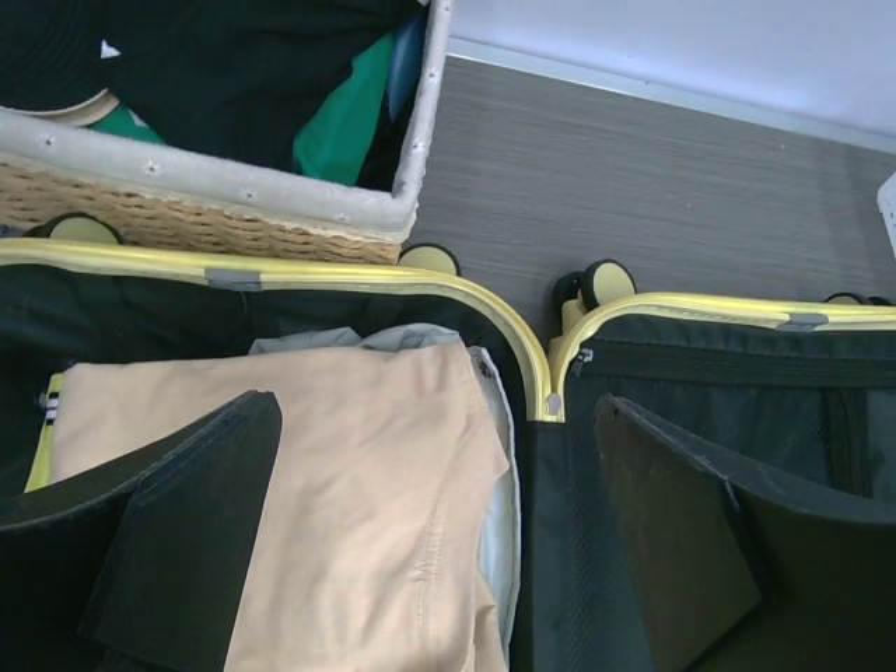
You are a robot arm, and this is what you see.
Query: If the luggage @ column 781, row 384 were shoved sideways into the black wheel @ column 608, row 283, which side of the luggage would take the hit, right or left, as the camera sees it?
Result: left
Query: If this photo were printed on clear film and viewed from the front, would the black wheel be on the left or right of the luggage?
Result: left
